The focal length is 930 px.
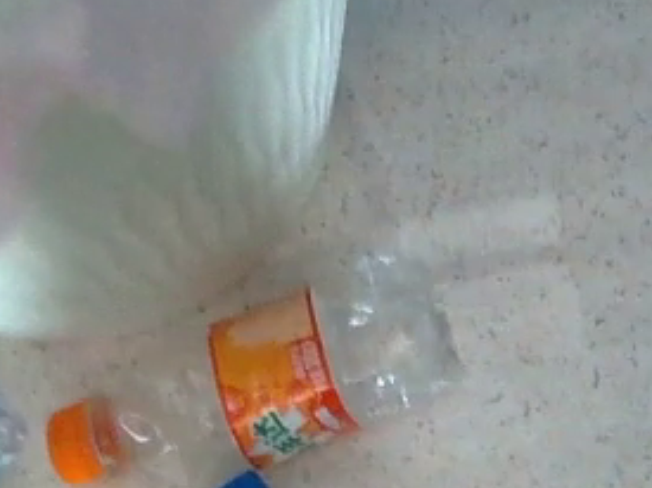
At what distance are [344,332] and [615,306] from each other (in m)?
0.129

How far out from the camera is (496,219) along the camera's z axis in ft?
1.333

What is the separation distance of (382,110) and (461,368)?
0.129 metres

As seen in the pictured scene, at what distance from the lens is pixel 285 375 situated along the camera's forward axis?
0.337m

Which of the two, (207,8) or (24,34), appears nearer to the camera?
(24,34)

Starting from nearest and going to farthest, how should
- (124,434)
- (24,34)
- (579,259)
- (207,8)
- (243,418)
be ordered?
(24,34) → (207,8) → (243,418) → (124,434) → (579,259)

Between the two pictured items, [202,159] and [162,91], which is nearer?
[162,91]

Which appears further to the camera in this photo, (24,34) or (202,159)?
(202,159)

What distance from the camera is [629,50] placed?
425 mm

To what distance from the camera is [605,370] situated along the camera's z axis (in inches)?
15.27

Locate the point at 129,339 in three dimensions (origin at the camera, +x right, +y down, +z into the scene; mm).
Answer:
(-81, 39, 399)

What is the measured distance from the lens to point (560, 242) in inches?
15.85

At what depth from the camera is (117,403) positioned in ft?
1.259

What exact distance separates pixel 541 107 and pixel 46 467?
0.262 m

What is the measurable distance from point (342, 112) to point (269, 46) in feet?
0.693

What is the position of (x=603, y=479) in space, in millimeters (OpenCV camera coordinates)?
(113, 96, 377)

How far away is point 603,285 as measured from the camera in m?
0.397

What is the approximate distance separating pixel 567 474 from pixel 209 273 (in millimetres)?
166

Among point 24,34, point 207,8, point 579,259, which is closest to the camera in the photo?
point 24,34

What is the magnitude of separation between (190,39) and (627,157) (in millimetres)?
307

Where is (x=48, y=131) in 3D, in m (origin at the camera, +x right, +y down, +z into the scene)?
(-0.044, -0.018, 0.152)

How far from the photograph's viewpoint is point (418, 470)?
1.249 ft

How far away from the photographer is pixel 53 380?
395 mm
